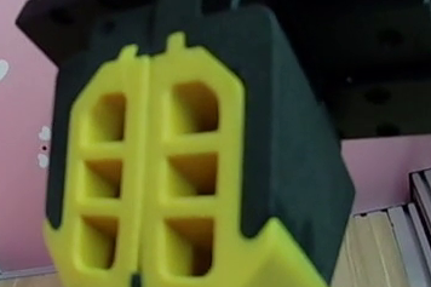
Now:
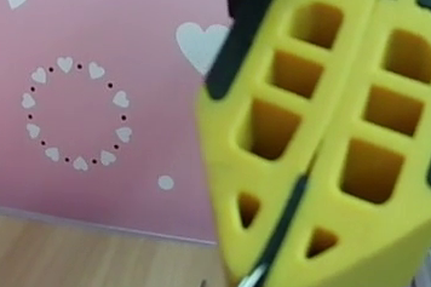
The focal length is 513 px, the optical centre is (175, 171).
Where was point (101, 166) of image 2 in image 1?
hidden
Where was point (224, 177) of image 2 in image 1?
moved
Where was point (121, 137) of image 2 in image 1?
hidden
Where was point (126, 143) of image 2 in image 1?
hidden
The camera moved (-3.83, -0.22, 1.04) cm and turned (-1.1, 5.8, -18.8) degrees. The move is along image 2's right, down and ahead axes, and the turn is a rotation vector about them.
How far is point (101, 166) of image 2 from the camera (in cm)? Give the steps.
Match in image 1: hidden, so can't triangulate
Depth by eye ≈ 73.8 cm
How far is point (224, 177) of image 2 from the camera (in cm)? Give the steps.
Match in image 1: it moved, so can't triangulate
Depth by eye ≈ 8.8 cm
